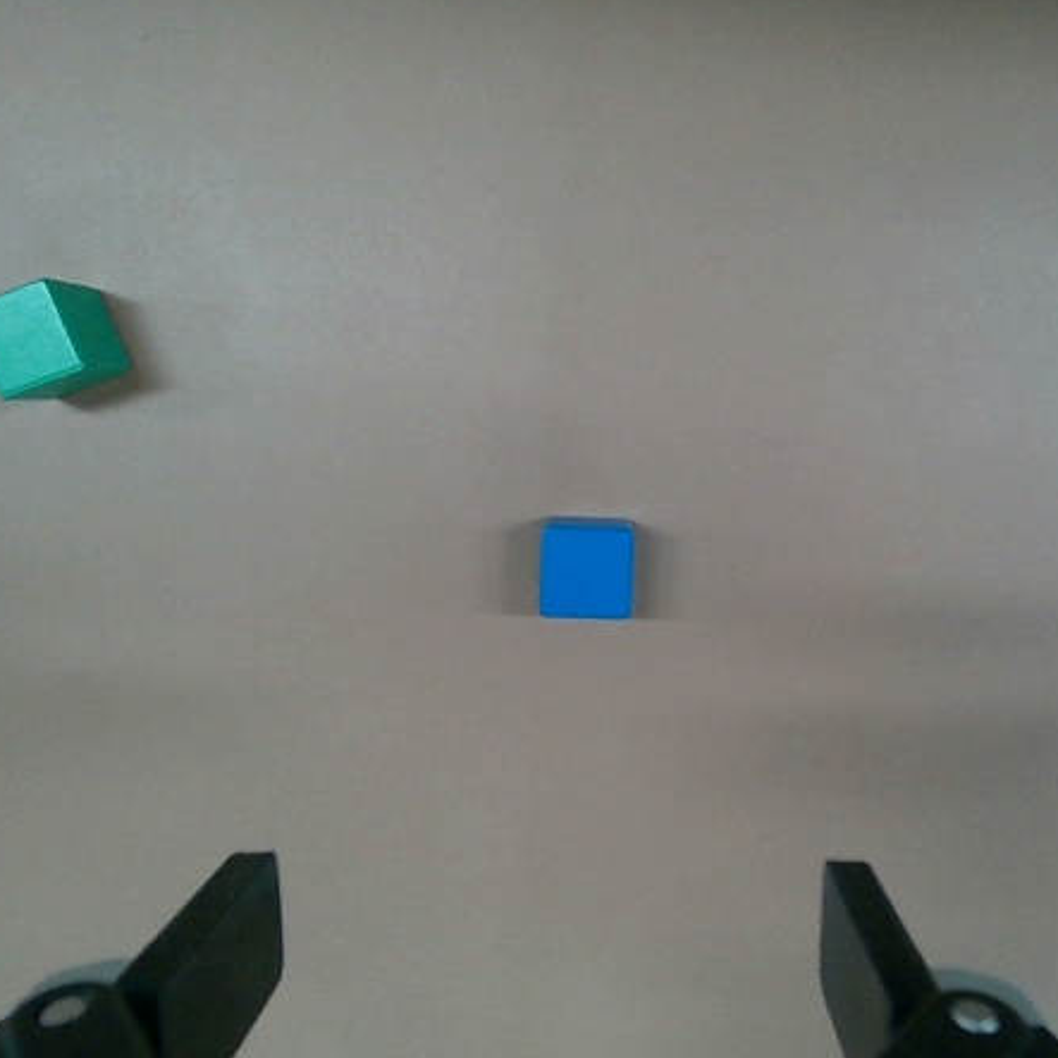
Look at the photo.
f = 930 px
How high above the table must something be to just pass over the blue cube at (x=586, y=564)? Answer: It reaches 5.0 centimetres.
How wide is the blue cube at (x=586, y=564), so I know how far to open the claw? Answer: 4.9 centimetres or so.
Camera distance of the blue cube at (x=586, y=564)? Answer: Somewhere near 49.2 centimetres.
